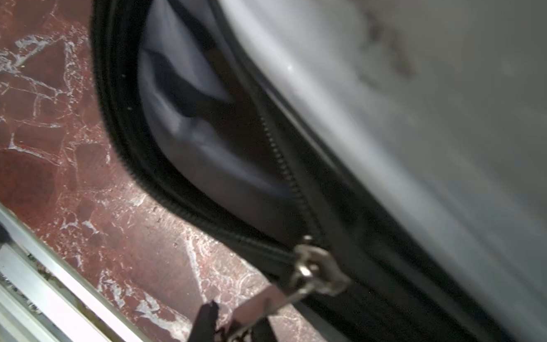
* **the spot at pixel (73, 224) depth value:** 20.9 centimeters.
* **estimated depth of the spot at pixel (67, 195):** 20.8 centimeters.
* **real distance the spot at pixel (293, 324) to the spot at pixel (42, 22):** 30.2 centimeters.
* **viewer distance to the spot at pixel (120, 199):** 20.8 centimeters.
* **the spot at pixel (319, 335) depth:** 21.2 centimeters.
